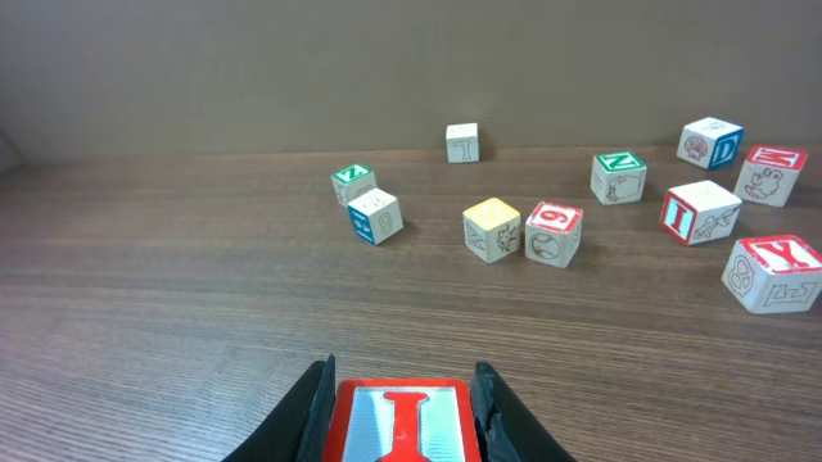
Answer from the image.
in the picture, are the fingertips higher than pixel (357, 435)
yes
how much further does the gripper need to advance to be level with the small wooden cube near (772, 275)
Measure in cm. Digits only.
11.7
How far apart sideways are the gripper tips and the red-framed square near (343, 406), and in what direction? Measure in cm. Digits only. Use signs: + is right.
-1.3
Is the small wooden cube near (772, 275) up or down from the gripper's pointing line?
down
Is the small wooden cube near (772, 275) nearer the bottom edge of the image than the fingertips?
no
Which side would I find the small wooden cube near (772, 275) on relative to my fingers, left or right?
right
